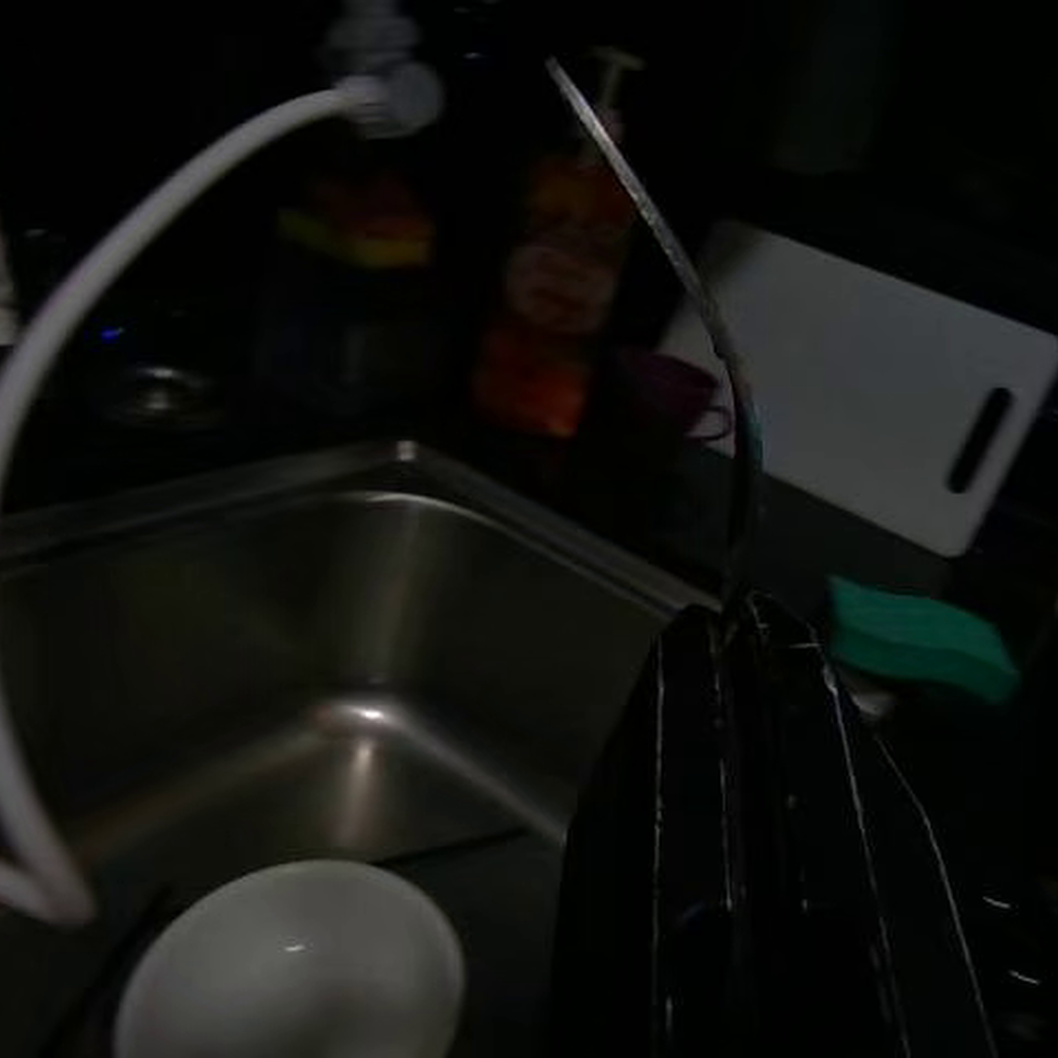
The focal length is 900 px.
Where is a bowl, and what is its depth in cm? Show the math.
Pixel: (318, 957)
Edge pixels: (144, 958), (461, 958)
Apparent span = 461 − 144 = 317 px
True span ≈ 14.7 cm
Depth = focal length × true span / apparent span = 900 × 14.7 / 317 = 41.7 cm
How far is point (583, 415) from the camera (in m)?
0.70
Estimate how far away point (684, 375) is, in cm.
74.5
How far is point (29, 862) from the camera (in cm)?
29.0
